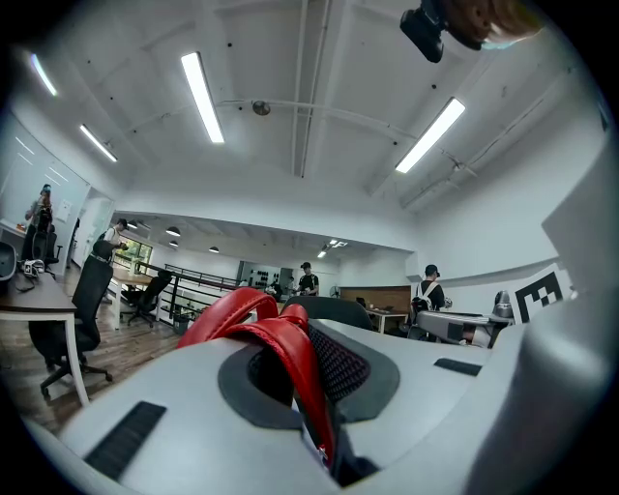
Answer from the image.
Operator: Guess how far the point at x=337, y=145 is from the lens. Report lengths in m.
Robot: 2.245
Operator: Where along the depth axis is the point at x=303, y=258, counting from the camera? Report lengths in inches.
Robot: 195.9
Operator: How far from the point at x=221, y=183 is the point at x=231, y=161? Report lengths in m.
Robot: 0.614
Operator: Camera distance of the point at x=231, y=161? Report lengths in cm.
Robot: 285.5
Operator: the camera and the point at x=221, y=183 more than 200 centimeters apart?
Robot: yes
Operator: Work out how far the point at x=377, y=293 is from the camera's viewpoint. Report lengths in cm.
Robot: 435.3
